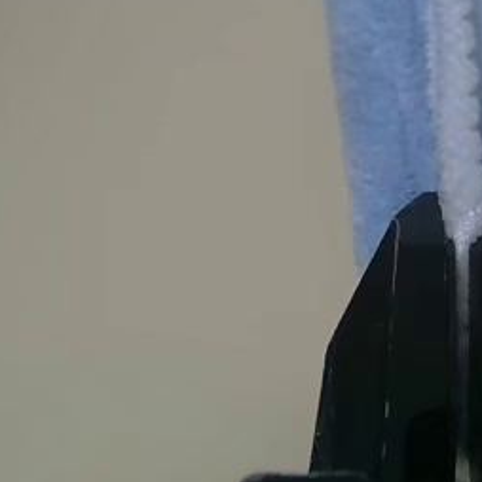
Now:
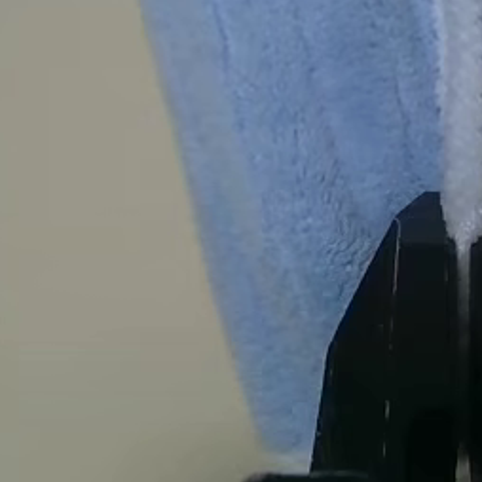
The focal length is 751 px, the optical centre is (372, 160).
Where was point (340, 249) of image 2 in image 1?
out of view
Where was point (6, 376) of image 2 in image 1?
[167, 427]
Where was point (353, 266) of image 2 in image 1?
out of view
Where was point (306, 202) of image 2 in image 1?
hidden
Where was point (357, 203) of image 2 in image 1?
out of view
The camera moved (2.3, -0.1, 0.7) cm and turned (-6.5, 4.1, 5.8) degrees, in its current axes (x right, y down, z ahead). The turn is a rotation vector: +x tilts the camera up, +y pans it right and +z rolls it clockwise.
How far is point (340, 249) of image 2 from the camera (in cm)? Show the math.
In image 1: out of view, so can't triangulate
Estimated depth ≈ 12.9 cm
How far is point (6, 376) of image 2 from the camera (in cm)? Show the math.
In image 1: (167, 427)
Lens distortion: small
Without the rotation = (167, 427) rotated by (6.5, -4.1, -5.8) degrees = (140, 360)
Parallax in x = 140 - 6 = 134 px
Pixels from centre = 140 - 372 = -232 px
Depth = (focal length × move right - pixels from centre × move ahead) / parallax = (751 × 2.3 - (-232) × 0.7) / 134 = (1727.3 - (-162.4)) / 134 = 1889.7 / 134 = 14.1 cm
